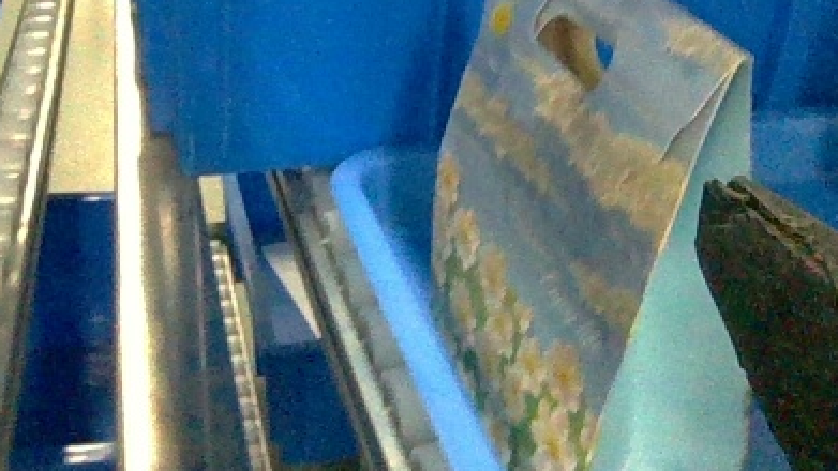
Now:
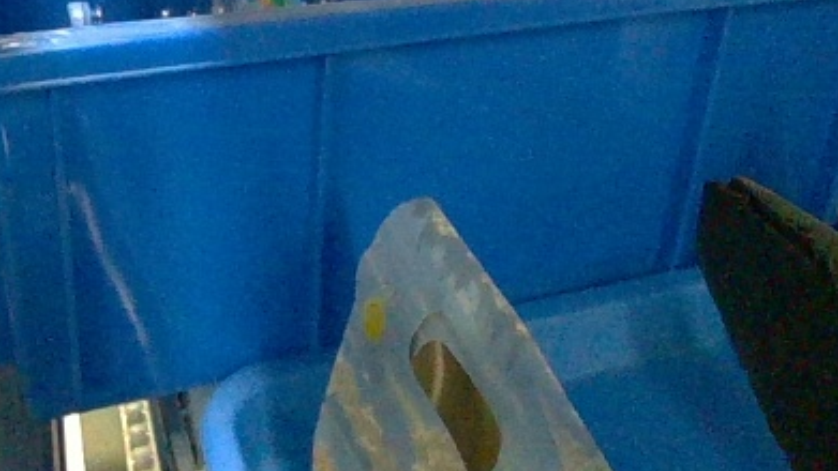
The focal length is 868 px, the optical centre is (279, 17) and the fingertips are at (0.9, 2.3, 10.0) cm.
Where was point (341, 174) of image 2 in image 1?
out of view
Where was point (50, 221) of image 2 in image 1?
out of view
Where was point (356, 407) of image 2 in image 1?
[481, 105]
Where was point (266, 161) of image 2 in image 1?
out of view
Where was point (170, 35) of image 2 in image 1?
out of view
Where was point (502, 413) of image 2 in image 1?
[618, 31]
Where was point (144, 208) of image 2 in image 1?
out of view
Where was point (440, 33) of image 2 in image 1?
out of view
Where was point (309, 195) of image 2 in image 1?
out of view
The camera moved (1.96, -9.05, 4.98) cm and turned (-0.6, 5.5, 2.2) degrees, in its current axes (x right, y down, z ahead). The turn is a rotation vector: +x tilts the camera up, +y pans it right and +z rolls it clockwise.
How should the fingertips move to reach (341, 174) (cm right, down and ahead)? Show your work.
Same point in image 1: out of view, so can't triangulate
Depth by eye ~ 33.9 cm
Right of the camera = (x - centre x) * depth / focal length = (341 - 279) * 33.9 / 868 = 2.4 cm
Down from the camera = (y - centre y) * depth / focal length = (174 - 17) * 33.9 / 868 = 6.1 cm
Offset = (right, down, depth) - fingertips = (2.4, 6.1, 33.9) - (0.9, 2.3, 10.0) = (1.5, 3.8, 23.9) cm
Between the fingers? no
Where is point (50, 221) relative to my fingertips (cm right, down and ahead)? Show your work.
Same point in image 1: out of view, so can't triangulate
Depth by eye ~ 30.7 cm
Right of the camera = (x - centre x) * depth / focal length = (50 - 279) * 30.7 / 868 = -8.1 cm
Down from the camera = (y - centre y) * depth / focal length = (221 - 17) * 30.7 / 868 = 7.2 cm
Offset = (right, down, depth) - fingertips = (-8.1, 7.2, 30.7) - (0.9, 2.3, 10.0) = (-9.0, 4.9, 20.7) cm
Between the fingers? no
